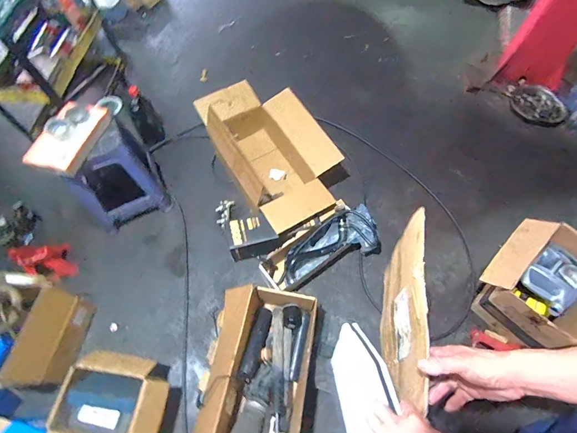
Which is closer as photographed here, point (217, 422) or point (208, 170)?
point (217, 422)

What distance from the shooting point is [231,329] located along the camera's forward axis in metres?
1.38

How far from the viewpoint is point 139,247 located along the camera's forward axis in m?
1.66

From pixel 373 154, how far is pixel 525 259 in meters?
0.92

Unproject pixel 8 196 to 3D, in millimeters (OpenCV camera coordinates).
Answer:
(-1779, -125, 2004)

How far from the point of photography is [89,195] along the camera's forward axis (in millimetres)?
1532

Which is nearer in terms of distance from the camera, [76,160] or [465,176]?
[76,160]

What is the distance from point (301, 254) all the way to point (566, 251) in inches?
44.31

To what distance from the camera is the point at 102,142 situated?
53.08 inches

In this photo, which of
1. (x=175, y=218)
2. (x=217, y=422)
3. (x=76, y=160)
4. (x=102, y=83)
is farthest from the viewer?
(x=102, y=83)

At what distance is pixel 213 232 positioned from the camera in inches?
64.44

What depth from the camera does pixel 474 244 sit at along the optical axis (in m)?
1.67

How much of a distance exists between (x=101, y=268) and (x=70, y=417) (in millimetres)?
761

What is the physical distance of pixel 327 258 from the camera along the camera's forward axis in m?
1.51

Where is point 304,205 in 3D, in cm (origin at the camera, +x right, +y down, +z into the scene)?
(8.0, -5.7, 157.9)

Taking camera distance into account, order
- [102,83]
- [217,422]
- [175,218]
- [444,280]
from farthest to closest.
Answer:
[102,83] > [175,218] > [444,280] > [217,422]

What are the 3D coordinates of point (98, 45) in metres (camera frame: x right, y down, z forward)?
(-1.283, -1.149, 2.127)

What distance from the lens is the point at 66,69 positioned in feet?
5.81

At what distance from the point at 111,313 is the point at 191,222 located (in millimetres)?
558

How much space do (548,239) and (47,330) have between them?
84.12 inches

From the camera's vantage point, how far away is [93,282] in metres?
1.61

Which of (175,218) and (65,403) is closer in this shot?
(65,403)

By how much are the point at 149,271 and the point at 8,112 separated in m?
1.24
